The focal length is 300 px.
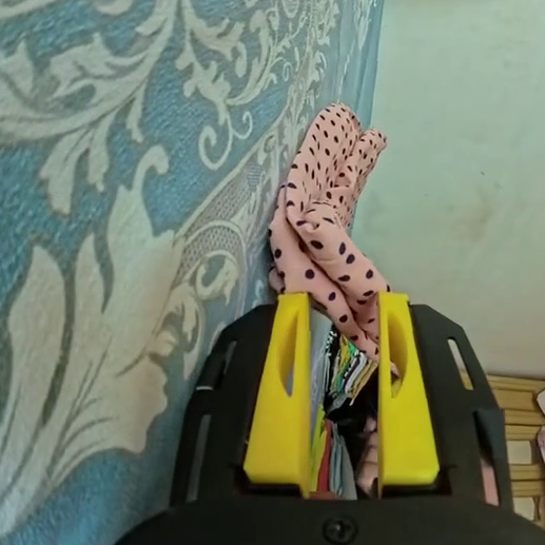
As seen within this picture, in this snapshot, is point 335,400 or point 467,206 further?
point 335,400

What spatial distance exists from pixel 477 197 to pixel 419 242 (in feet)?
1.298

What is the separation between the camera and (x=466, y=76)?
32.45 inches

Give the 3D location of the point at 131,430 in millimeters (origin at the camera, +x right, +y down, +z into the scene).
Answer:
(-56, 56, 96)

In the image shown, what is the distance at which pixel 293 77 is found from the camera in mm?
235

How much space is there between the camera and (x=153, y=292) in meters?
0.113

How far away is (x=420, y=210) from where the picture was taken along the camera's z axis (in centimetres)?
130.7

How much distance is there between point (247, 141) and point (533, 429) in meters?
2.901

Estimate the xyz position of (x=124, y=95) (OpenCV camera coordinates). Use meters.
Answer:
(-0.049, -0.056, 0.081)

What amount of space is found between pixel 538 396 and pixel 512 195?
6.535 feet

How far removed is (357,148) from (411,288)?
4.828 feet

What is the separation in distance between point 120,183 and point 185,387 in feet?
0.336

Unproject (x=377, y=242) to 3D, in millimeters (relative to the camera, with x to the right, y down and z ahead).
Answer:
(563, -169, 1530)

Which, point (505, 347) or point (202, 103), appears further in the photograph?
point (505, 347)

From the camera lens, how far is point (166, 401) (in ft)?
0.410

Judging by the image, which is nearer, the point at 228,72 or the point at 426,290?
the point at 228,72

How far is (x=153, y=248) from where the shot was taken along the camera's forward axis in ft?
0.366

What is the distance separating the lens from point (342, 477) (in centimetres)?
133.9

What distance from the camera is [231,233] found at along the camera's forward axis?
186 mm

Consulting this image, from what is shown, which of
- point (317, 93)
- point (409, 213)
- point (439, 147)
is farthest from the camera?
point (409, 213)

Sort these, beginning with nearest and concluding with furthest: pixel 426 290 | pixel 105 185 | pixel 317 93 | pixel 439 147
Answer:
pixel 105 185, pixel 317 93, pixel 439 147, pixel 426 290

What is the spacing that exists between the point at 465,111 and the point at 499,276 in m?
1.003

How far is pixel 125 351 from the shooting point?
98 millimetres
